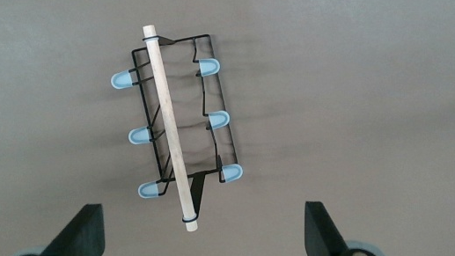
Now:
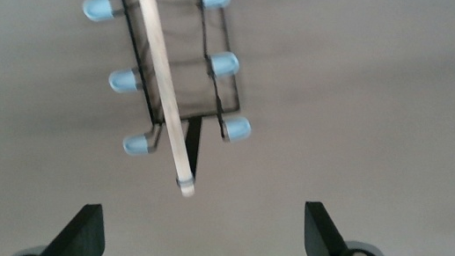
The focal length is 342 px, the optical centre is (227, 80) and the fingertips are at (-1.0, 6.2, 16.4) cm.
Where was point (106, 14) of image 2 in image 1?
[127, 85]
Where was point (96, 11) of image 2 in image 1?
[120, 83]
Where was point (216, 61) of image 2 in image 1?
[213, 118]
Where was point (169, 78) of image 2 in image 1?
[176, 131]
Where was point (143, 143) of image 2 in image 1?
[155, 188]
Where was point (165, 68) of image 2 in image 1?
[172, 124]
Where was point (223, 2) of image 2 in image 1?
[216, 72]
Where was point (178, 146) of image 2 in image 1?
[183, 187]
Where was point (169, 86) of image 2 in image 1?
[176, 137]
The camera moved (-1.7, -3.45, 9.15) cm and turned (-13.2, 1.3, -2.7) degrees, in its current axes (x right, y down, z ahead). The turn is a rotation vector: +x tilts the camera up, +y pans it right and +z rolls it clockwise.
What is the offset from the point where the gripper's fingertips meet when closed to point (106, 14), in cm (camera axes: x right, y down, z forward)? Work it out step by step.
Match in image 1: (127, 85)
Lens distortion: small
With the camera's turn undone = (127, 85) rotated by (13.2, -1.3, 2.7) degrees = (118, 0)
Parallax in y = 0 - 14 = -14 px
Pixels from centre = 0 - 80 = -80 px
Depth = (focal length * move down - pixels from centre * move ahead) / parallax = (342 * (-3.45) - (-80) * 9.15) / (-14) = (-1179.9 - (-732)) / (-14) = -447.9 / (-14) = 32.0 cm
Right of the camera = (x - centre x) * depth / focal length = (106 - 227) * 32.0 / 342 = -11.3 cm
Down from the camera = (y - centre y) * depth / focal length = (14 - 80) * 32.0 / 342 = -6.2 cm
From the fingertips = (right, down, depth) - fingertips = (-11.3, -6.2, 32.0) - (-1.0, 6.2, 16.4) = (-10.3, -12.4, 15.6) cm
Would closing now pinch that exact spot? no
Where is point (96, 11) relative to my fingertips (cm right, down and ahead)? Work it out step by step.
Match in image 1: (120, 83)
Lens distortion: small, but there's too little parallax to triangulate reliably
Depth: about 31.2 cm
Right of the camera = (x - centre x) * depth / focal length = (96 - 227) * 31.2 / 342 = -12.0 cm
Down from the camera = (y - centre y) * depth / focal length = (11 - 80) * 31.2 / 342 = -6.3 cm
From the fingertips = (right, down, depth) - fingertips = (-12.0, -6.3, 31.2) - (-1.0, 6.2, 16.4) = (-11.0, -12.5, 14.8) cm
Would closing now pinch that exact spot? no
